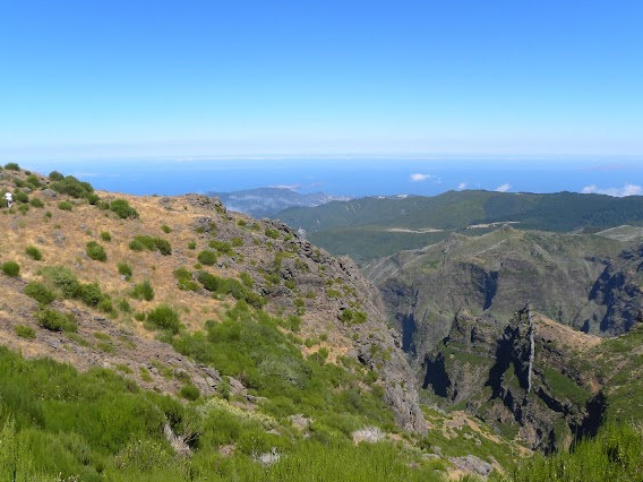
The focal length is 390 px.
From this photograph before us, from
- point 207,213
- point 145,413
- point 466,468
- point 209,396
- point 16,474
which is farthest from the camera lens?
point 207,213

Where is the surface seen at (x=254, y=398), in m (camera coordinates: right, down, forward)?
(-2.67, 6.26, 15.49)

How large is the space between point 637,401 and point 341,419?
73624 millimetres

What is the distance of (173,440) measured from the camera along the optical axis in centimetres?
905

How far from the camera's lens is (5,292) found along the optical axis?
15.3 m

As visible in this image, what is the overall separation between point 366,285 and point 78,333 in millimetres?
26676

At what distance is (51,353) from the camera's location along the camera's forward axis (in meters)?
12.0

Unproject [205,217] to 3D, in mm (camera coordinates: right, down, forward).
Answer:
(-9127, -1799, 30584)

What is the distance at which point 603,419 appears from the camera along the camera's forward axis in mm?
66366

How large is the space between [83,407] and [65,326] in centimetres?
709

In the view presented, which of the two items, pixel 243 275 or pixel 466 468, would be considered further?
pixel 243 275

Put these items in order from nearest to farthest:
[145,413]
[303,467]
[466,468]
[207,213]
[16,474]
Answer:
[16,474]
[303,467]
[145,413]
[466,468]
[207,213]

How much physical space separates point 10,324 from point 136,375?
4.61 m

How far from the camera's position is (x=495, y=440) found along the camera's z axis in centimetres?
4531

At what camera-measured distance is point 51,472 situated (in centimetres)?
576

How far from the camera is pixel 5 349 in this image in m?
10.6

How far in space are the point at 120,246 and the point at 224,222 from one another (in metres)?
9.13

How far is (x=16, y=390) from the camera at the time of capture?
310 inches

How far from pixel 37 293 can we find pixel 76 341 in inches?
153

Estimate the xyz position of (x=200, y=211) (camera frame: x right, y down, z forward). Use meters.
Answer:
(-10.51, -2.59, 33.88)

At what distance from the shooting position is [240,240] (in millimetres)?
30261

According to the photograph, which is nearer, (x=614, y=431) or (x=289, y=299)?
(x=614, y=431)

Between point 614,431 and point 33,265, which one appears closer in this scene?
point 614,431
